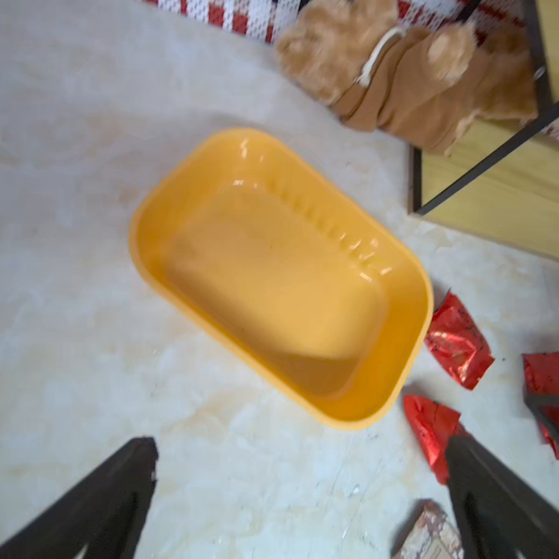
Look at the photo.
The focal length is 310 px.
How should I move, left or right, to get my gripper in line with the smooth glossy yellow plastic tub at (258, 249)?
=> left
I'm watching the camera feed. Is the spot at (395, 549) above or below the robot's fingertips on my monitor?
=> below
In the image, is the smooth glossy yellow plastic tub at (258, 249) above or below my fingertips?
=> above
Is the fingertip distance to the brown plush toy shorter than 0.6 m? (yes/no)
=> yes
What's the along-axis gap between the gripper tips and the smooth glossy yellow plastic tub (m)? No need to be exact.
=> about 0.23 m
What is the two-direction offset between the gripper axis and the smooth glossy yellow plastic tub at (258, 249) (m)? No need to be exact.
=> left: 0.04 m, then down: 0.03 m
